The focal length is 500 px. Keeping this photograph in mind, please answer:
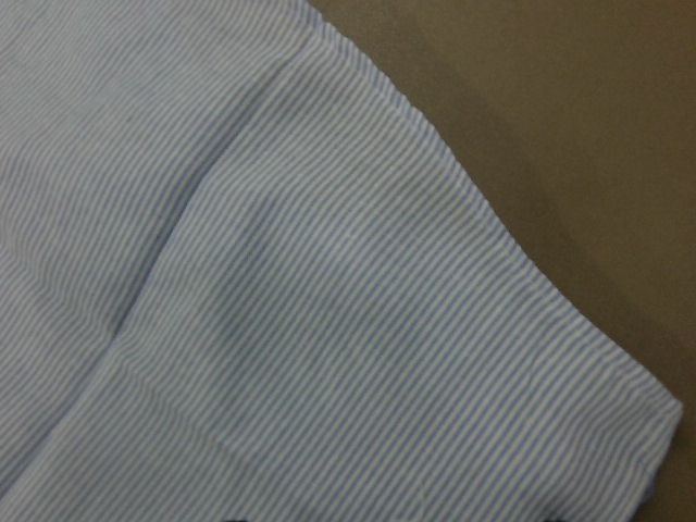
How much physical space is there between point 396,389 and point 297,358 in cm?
3.2

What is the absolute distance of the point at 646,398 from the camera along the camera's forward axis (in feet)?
0.459

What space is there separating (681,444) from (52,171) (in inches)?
8.61

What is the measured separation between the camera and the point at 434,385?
0.148 meters

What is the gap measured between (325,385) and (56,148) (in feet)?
0.415

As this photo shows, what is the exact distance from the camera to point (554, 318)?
145mm

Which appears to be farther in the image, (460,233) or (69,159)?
(69,159)

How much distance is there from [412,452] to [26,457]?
130 millimetres

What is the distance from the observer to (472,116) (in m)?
0.167

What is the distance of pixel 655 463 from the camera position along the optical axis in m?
0.140

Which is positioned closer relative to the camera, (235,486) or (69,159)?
(235,486)

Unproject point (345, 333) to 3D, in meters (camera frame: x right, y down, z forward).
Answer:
(-0.001, 0.023, 0.154)

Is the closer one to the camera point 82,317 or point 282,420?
point 282,420

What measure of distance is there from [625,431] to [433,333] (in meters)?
0.059

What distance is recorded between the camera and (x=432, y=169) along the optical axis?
0.515 feet

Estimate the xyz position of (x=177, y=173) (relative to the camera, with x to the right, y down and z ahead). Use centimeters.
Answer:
(-5.8, -2.9, 16.9)

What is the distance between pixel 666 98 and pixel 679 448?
10.5 centimetres

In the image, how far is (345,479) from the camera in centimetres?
14.8

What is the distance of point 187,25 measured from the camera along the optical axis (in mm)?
180

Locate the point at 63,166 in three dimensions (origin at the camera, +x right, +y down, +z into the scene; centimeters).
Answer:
(-10.0, -3.2, 17.6)

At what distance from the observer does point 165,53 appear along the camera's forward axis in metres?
0.179
